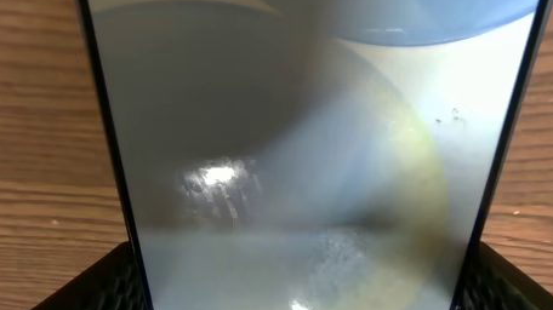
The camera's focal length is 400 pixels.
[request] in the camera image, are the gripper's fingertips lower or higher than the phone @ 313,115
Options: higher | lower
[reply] lower
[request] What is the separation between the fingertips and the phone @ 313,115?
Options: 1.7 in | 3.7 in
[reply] 1.7 in
